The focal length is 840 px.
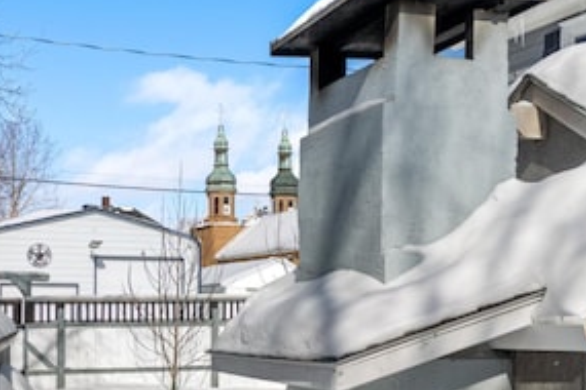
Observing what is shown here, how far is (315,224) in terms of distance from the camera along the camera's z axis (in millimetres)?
5981

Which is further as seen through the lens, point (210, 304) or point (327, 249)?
point (210, 304)

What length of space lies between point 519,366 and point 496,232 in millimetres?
781

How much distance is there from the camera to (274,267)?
1214 inches

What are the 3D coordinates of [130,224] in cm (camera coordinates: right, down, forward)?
(-541, 99, 2742)

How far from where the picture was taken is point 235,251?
44.4 metres

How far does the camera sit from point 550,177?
5666 mm

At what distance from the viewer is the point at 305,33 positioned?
6054 mm

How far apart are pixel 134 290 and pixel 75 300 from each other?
878 cm

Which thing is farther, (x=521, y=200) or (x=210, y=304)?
(x=210, y=304)

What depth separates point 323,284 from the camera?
220 inches

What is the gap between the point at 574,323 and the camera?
13.7 ft

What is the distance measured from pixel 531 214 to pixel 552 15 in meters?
9.78

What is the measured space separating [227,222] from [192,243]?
3209cm

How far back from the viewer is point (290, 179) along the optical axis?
59.3 metres

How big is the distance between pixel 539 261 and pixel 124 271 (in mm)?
23921

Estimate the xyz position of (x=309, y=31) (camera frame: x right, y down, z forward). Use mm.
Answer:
(102, -1143, 6014)

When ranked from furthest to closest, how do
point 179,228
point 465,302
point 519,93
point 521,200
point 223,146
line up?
1. point 223,146
2. point 179,228
3. point 519,93
4. point 521,200
5. point 465,302

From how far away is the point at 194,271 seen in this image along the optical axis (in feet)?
77.3

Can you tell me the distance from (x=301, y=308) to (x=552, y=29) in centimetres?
1055

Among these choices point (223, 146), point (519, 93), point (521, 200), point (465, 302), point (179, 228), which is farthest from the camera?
point (223, 146)

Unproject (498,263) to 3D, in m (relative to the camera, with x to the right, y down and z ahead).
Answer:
(1.12, 0.39, 4.77)

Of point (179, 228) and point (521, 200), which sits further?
point (179, 228)
